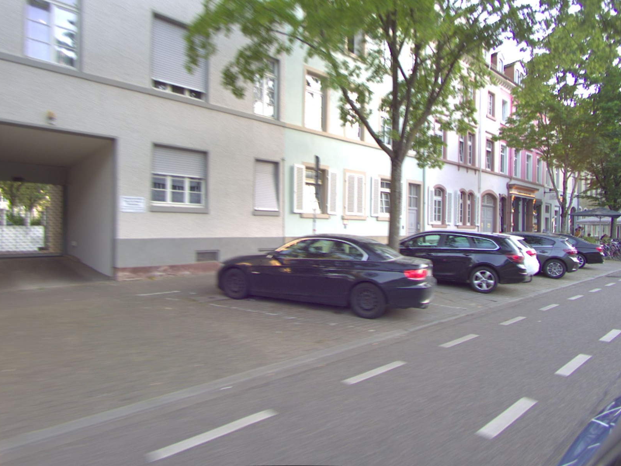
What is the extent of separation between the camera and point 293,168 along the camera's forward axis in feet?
42.9

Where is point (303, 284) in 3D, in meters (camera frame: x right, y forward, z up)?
(-0.13, 7.11, -0.92)

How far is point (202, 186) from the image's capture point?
11038 millimetres

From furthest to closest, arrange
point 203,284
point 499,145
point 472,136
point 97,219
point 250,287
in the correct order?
point 499,145, point 472,136, point 97,219, point 203,284, point 250,287

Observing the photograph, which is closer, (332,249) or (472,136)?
(332,249)

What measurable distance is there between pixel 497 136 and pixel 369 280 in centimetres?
1806

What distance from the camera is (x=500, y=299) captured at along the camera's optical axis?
8873mm

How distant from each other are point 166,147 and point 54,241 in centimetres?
965

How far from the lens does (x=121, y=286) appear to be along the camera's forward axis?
27.9ft

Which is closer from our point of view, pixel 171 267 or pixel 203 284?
pixel 203 284

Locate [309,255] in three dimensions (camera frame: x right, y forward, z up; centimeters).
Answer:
(-1, 881, -49)

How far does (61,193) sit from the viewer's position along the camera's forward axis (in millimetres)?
14206

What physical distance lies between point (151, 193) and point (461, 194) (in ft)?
54.5

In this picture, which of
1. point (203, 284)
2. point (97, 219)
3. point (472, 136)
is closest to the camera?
point (203, 284)

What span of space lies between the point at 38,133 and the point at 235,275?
6250 mm

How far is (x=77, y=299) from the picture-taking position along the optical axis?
23.7ft

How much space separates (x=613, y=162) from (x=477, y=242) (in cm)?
1903

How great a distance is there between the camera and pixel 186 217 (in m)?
10.5

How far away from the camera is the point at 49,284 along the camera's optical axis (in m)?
8.50

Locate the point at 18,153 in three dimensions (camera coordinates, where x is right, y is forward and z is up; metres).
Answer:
(-9.27, 11.85, 2.42)

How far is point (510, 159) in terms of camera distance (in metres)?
25.8

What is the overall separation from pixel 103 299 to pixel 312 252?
4.38m

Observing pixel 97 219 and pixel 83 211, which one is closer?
pixel 97 219
